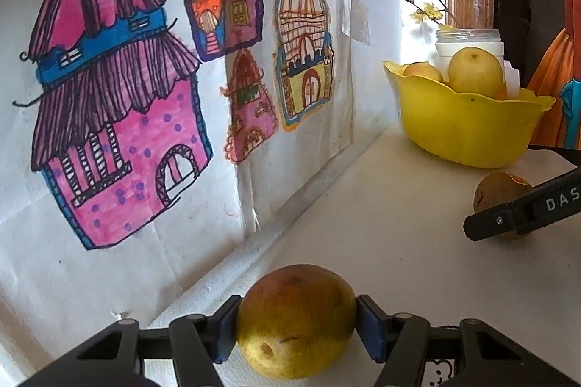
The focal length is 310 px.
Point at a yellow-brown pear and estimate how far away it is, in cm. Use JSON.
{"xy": [295, 321], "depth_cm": 11.3}
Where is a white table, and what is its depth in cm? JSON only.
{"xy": [402, 239], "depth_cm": 23.2}
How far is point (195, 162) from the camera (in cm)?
13.6
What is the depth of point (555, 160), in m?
0.35
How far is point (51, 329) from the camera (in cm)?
8.4
